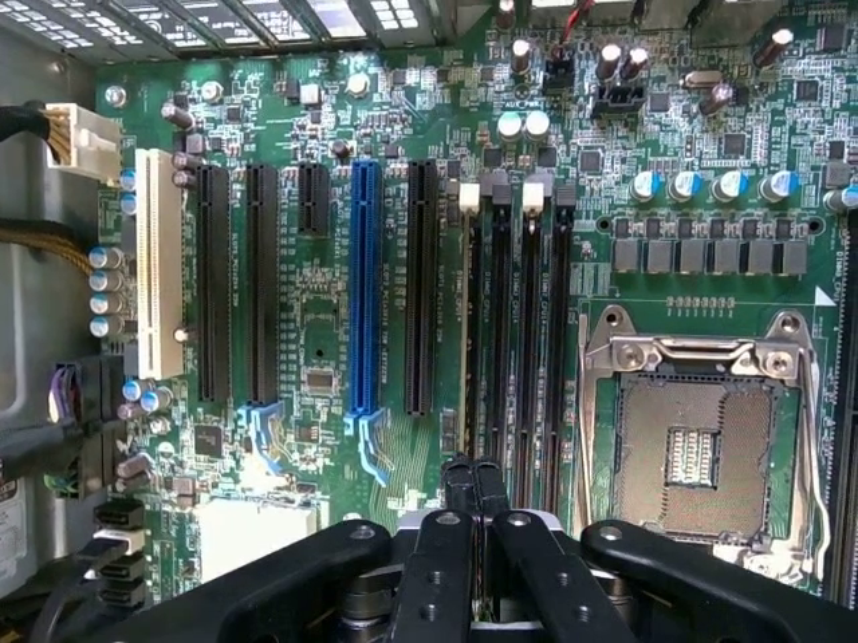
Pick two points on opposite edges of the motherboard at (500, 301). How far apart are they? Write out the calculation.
Physical size ~ 27.1 cm
Opposite edges: (92, 306), (843, 297)
Apparent size = sqrt((843 - 92)**2 + (306 - 297)**2) = 751 px
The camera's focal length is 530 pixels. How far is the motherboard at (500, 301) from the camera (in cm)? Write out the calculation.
Depth = focal length * physical size / apparent size = 530 * 27.1 / 751 = 19.1 cm
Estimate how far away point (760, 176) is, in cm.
17.2
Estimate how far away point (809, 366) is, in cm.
16.9
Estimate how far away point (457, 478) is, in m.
0.144
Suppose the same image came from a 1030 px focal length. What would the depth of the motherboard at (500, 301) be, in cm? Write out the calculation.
Depth = focal length * physical size / apparent size = 1030 * 27.1 / 751 = 37.2 cm
